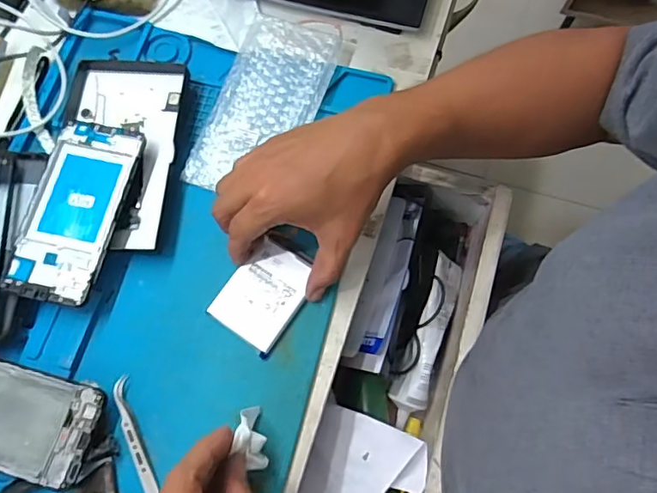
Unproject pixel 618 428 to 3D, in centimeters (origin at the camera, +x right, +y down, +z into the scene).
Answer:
(14.1, 8.9, 25.6)

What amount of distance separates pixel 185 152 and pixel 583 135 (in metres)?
0.348

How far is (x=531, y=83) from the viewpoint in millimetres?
386

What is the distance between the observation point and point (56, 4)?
53.0 centimetres

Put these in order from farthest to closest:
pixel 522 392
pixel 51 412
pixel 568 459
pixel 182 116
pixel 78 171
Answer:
pixel 182 116 > pixel 78 171 > pixel 51 412 > pixel 522 392 > pixel 568 459

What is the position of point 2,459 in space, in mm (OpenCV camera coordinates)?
(-241, 157, 380)

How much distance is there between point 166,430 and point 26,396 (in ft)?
0.361

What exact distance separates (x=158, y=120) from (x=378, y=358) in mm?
293

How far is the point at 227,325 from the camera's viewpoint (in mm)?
423

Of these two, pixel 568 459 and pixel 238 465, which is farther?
pixel 238 465

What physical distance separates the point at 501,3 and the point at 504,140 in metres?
1.209

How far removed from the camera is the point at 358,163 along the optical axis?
36.0cm

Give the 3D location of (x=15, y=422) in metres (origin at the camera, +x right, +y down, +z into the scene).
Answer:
(-0.237, 0.133, 0.390)

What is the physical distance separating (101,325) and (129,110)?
198 mm

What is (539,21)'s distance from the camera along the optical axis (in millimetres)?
1441

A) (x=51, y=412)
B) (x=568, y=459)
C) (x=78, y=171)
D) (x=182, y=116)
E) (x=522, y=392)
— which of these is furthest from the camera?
(x=182, y=116)

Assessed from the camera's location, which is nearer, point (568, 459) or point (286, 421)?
point (568, 459)

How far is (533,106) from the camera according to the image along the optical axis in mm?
396

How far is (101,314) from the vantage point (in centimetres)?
43.5

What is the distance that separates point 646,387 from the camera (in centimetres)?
25.0

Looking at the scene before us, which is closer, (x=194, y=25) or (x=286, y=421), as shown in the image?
(x=286, y=421)

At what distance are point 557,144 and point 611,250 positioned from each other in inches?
6.48

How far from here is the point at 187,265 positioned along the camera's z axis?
44.1 cm
